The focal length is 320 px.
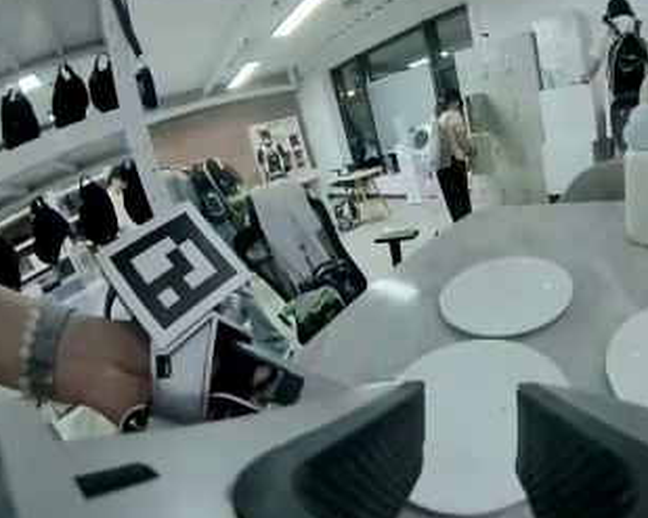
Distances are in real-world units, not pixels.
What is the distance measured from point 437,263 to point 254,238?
1132mm

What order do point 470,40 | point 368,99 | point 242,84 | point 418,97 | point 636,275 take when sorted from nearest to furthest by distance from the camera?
point 636,275, point 470,40, point 418,97, point 368,99, point 242,84

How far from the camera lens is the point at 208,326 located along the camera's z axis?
17.8 centimetres

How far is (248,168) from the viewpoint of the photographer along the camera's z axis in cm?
512.2

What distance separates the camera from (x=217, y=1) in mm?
2688

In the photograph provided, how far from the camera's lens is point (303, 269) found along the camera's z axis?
149.0 cm

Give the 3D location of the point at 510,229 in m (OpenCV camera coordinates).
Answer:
(0.301, -0.047, 0.457)

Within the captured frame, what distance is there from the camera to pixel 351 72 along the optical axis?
4.309 meters

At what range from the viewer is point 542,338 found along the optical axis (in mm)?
239

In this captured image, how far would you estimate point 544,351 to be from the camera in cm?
22.5

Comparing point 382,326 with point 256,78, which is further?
point 256,78

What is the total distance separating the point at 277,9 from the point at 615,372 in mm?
4004

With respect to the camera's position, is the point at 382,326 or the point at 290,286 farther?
the point at 290,286

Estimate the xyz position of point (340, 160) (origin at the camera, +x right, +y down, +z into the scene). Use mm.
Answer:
(196, -1465, 4754)

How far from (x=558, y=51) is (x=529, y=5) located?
682 millimetres

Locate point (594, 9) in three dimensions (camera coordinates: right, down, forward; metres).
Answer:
(2.037, -2.180, 1.509)

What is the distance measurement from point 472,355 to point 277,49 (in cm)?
509.0

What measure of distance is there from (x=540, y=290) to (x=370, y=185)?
430.1 cm

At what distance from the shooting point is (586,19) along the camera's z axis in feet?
5.240

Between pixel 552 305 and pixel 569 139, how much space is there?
8.612 feet

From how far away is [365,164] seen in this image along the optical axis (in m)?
4.603

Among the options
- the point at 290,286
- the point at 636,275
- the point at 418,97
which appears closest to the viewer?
the point at 636,275

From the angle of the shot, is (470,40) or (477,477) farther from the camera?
(470,40)
